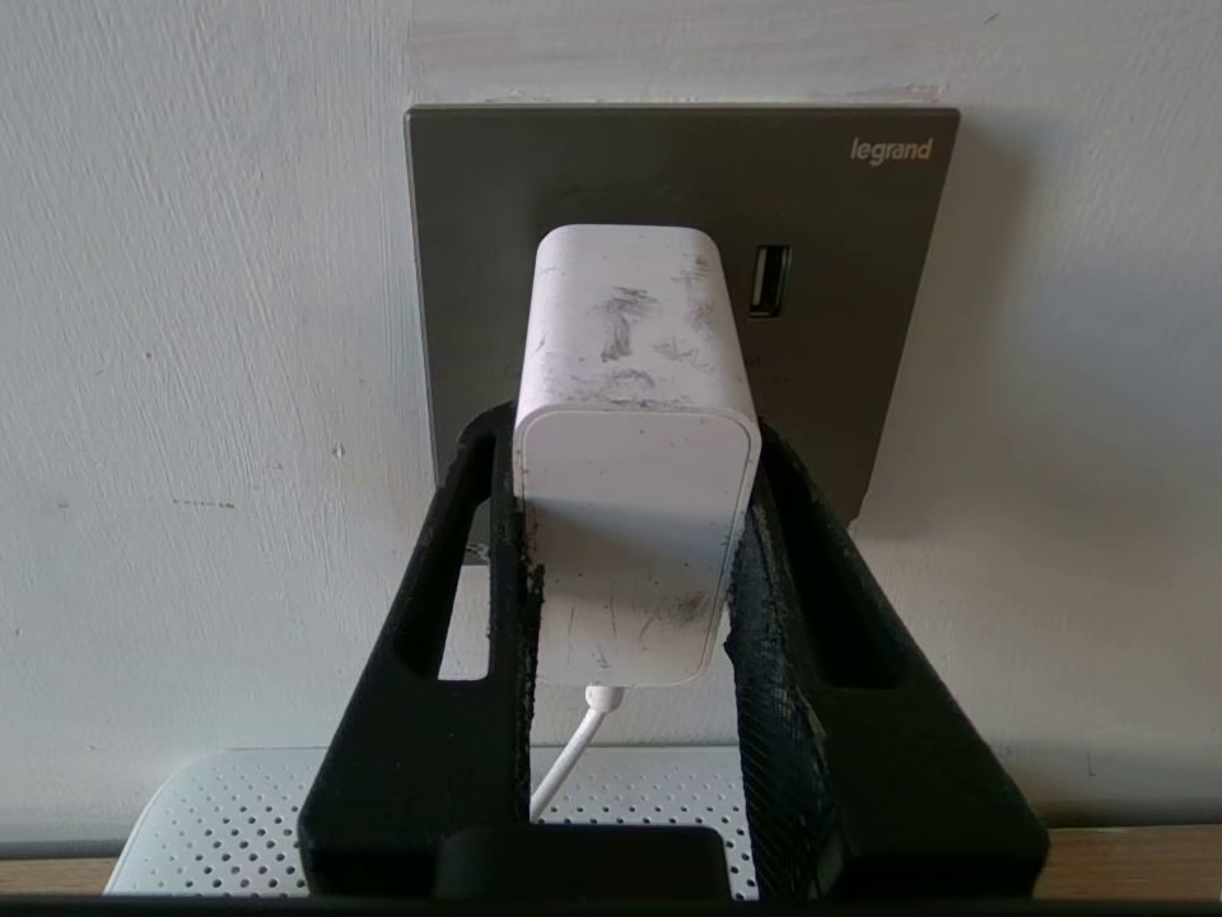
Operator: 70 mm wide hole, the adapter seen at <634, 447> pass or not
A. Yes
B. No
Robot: A
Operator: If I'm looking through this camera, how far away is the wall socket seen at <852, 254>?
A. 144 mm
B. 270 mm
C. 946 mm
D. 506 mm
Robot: A
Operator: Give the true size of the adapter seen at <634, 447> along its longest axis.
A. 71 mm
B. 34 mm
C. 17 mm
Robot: A
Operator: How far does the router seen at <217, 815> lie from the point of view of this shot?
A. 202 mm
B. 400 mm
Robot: A
